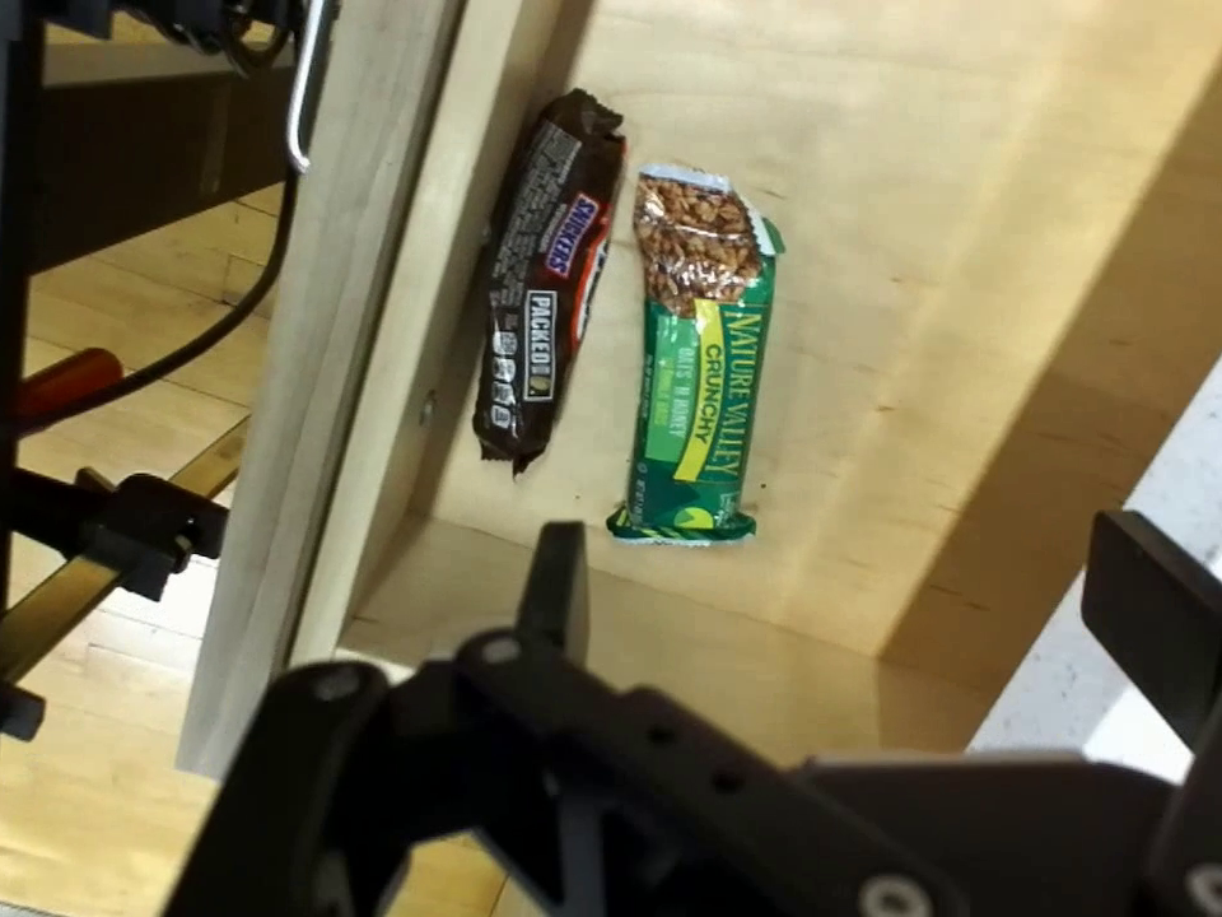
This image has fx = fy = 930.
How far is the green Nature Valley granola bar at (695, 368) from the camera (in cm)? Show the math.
Real span ≈ 13.2 cm
Endpoints: (681, 542), (712, 174)
Apparent span = √((712 − 681)² + (542 − 174)²) = 369 px
Depth = focal length × real span ÷ apparent span = 930 × 13.2 ÷ 369 = 33.3 cm
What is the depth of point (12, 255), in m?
0.24
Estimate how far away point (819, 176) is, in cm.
31.2
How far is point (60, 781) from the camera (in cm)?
132.3
